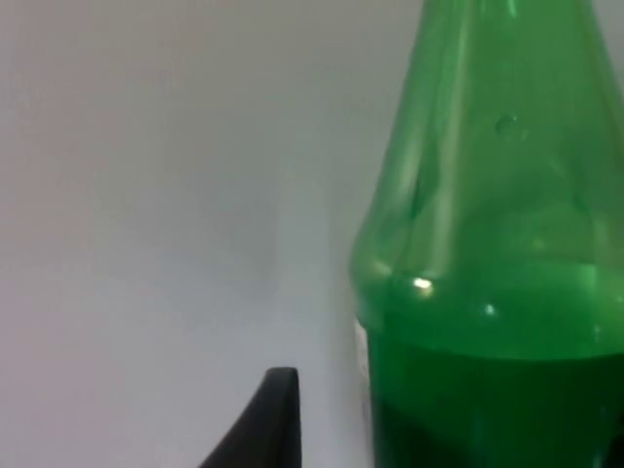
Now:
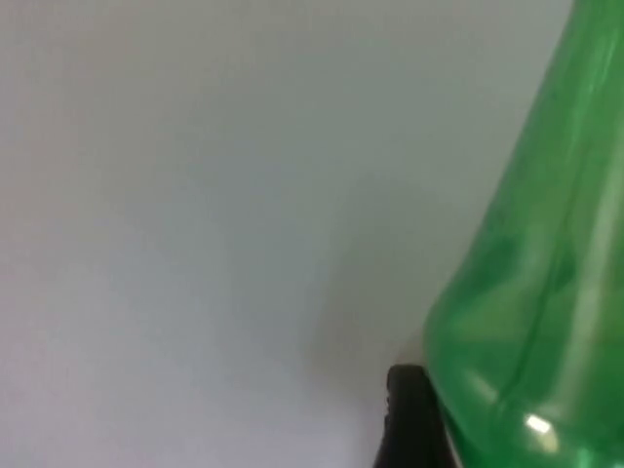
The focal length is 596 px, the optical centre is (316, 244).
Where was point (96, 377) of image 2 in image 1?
[196, 305]
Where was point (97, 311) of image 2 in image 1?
[199, 254]
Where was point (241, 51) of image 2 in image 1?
[311, 60]
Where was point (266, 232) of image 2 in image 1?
[325, 195]
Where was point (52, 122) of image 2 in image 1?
[172, 113]
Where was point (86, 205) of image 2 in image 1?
[194, 174]
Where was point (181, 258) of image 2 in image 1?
[262, 215]
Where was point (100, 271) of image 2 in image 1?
[203, 224]
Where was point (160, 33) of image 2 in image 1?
[253, 48]
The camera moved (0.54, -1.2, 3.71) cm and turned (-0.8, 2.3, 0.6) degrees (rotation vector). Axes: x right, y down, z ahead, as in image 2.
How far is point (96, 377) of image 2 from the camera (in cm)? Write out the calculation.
Match in image 1: (196, 305)
Lens distortion: small
Corrected for the turn = (196, 305) rotated by (0.8, -2.3, -0.6) degrees = (172, 298)
Disparity in y = 298 - 377 = -79 px
Pixels from centre = 298 - 244 = 54 px
Depth = (focal length * move down - pixels from centre * move ahead) / disparity = (596 * (-1.2) - 54 * 3.71) / (-79) = (-715.2 - 200.34) / (-79) = -915.54 / (-79) = 11.6 cm
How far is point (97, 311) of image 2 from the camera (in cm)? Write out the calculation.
Match in image 1: (199, 254)
Lens distortion: small
Corrected for the turn = (199, 254) rotated by (0.8, -2.3, -0.6) degrees = (174, 247)
Disparity in x = 174 - 97 = 77 px
Pixels from centre = 174 - 316 = -142 px
Depth = (focal length * move right - pixels from centre * move ahead) / disparity = (596 * 0.54 - (-142) * 3.71) / 77 = (321.84 - (-526.82)) / 77 = 848.66 / 77 = 11.0 cm
